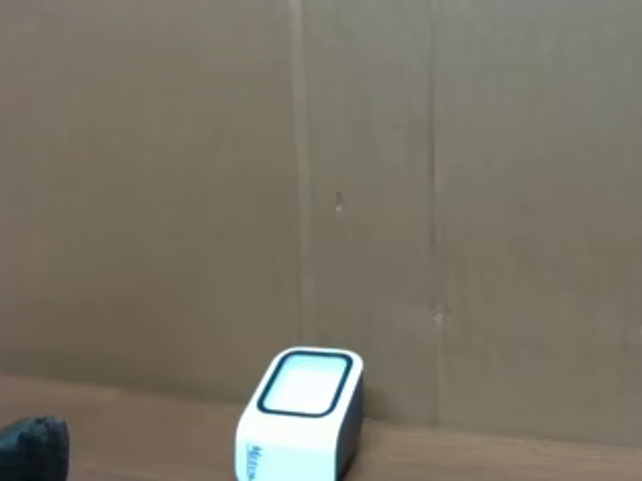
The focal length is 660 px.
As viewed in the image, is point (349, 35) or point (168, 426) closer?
point (349, 35)

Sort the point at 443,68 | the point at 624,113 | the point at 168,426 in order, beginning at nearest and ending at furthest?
the point at 624,113
the point at 443,68
the point at 168,426

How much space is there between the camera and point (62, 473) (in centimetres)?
10.1

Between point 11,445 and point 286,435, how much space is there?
0.491m

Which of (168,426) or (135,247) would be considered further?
(135,247)

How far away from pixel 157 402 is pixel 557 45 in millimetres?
574

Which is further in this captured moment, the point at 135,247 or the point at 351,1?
the point at 135,247

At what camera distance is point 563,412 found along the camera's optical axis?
2.058ft

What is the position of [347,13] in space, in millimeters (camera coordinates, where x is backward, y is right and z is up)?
(-645, 27, 225)

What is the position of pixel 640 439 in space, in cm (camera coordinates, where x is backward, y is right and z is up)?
(-60.1, 30.1, -18.7)

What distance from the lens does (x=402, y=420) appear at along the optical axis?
69.8cm

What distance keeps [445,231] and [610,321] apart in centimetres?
17.5

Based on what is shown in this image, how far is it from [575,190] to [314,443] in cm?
31.9

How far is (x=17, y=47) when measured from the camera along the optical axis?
2.733ft

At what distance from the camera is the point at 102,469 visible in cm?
63.5

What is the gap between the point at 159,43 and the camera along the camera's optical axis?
743mm

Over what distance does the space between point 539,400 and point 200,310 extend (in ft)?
1.276

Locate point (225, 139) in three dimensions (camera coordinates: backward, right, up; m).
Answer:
(-0.729, -0.102, 0.110)

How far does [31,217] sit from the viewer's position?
87.4 centimetres

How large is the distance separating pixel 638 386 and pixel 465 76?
1.085 feet

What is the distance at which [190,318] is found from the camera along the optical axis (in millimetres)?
794

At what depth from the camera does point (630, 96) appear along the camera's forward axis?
0.550m

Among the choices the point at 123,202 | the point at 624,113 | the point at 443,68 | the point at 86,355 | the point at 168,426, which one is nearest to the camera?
the point at 624,113
